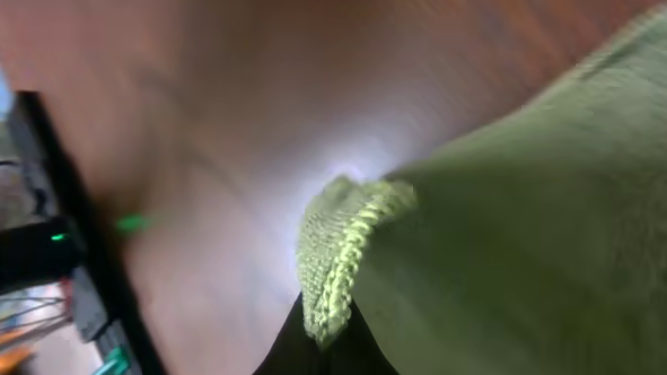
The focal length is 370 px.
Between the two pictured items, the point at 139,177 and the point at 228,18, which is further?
the point at 139,177

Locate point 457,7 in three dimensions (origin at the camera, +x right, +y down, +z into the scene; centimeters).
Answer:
(6.4, -9.4, 19.0)

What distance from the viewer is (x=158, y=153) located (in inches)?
12.93

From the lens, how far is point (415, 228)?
0.690ft

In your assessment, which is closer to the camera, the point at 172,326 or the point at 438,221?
the point at 438,221

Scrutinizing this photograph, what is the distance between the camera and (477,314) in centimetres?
19.9

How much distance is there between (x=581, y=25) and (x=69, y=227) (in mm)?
452

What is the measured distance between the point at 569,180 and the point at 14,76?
636mm

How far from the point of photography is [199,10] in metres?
0.284

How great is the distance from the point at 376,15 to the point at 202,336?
0.294m

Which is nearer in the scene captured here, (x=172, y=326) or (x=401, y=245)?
(x=401, y=245)

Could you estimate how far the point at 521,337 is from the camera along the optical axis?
0.189 meters

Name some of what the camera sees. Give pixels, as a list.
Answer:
- cloth [345,244]

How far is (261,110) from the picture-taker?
262mm

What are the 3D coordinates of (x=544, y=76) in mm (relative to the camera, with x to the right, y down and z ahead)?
(100, -53, 175)

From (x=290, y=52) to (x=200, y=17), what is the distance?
0.097 m

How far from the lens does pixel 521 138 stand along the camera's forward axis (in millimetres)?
180

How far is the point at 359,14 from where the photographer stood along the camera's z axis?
218mm
